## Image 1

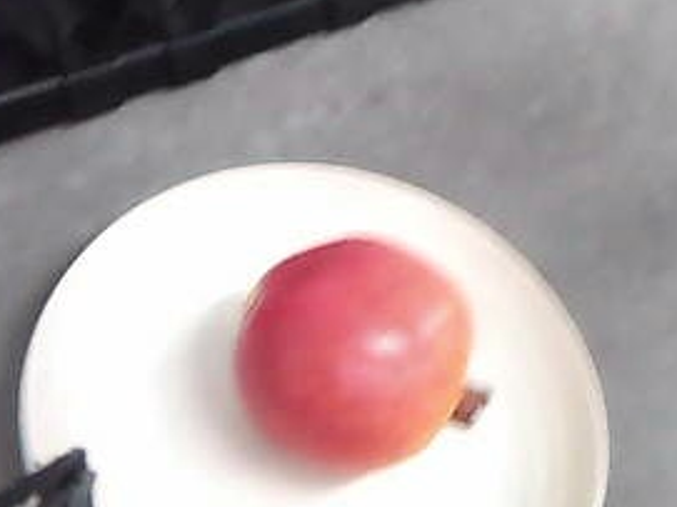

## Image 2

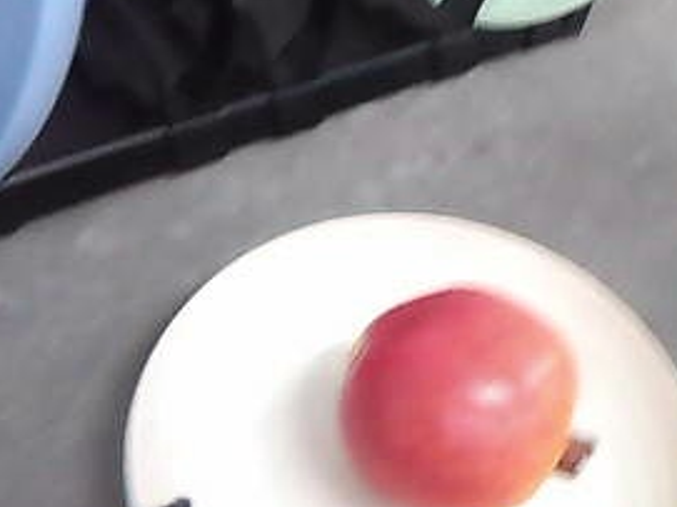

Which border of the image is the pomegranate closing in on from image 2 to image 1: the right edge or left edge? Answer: Left edge
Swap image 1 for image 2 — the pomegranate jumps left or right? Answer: Right
